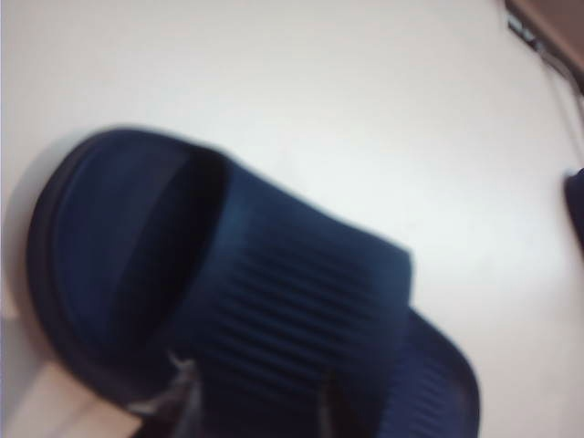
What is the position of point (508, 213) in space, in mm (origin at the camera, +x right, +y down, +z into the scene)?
(209, -7, 416)

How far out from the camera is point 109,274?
0.517 feet

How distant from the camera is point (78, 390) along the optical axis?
6.51 inches

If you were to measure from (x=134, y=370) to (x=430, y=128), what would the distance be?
30.7cm

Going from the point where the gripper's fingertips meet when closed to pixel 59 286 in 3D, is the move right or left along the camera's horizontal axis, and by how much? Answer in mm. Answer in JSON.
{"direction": "left", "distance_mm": 76}

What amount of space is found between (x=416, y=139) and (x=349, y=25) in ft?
0.34

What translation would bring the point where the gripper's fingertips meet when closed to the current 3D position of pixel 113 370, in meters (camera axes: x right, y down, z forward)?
(-0.057, 0.015, 0.053)

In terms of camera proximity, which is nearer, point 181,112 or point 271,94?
point 181,112

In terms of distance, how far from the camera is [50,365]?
162mm

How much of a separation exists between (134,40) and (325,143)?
12.8cm

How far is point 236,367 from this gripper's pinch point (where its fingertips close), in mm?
51

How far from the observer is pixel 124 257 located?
162mm

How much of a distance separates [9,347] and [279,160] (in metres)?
0.16

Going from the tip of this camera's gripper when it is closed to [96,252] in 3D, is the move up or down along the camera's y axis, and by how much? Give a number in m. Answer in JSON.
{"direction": "up", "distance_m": 0.026}

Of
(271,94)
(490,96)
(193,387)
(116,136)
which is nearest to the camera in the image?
(193,387)

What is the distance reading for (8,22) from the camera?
176 millimetres

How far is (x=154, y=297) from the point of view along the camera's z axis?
16.4 centimetres

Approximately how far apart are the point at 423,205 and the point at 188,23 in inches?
8.41

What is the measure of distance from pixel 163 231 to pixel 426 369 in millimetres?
182

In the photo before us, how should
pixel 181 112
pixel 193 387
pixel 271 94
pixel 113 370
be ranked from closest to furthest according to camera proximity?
pixel 193 387, pixel 113 370, pixel 181 112, pixel 271 94

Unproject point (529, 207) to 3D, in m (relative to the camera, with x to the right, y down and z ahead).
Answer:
(0.247, -0.013, 0.447)

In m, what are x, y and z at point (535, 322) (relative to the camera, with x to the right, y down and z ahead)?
(0.226, 0.098, 0.400)

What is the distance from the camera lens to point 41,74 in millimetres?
181

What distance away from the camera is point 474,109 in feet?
1.37

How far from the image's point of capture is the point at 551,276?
44.3cm

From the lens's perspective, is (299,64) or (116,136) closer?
(116,136)

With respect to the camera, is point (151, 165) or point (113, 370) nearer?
point (113, 370)
